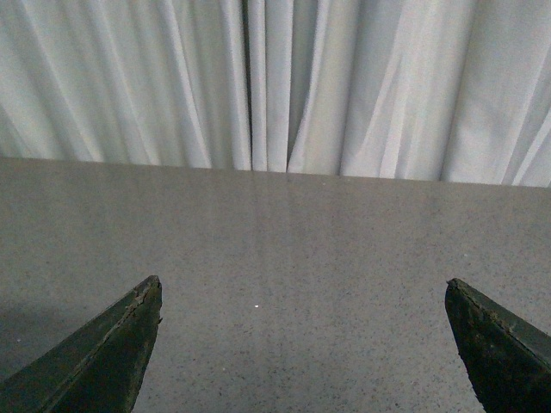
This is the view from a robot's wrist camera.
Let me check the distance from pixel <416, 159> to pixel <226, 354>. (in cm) about 49.0 centimetres
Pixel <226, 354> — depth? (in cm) about 34.1 centimetres
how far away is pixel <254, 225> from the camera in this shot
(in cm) about 53.0 centimetres
